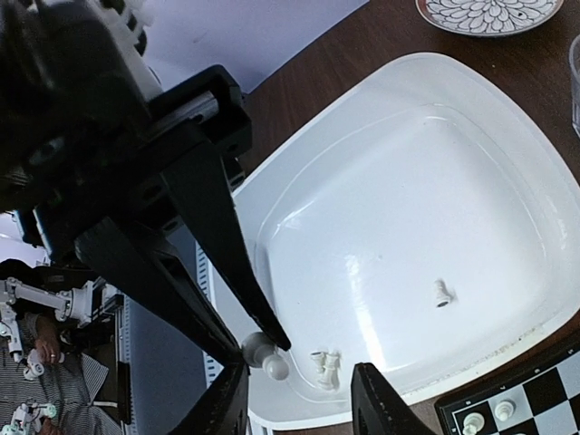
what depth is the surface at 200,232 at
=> about 9.6 cm
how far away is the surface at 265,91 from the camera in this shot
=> about 55.2 cm
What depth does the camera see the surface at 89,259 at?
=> about 8.4 cm
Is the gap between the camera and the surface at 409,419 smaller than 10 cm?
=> yes
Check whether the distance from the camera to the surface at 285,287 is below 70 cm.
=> yes
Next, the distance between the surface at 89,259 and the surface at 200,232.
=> about 3.9 cm
